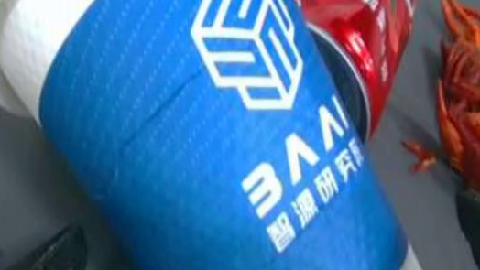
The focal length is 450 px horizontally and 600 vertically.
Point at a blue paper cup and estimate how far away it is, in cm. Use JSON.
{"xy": [138, 21], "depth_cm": 9.7}
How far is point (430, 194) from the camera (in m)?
0.22
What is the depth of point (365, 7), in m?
0.16
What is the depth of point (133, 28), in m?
0.10
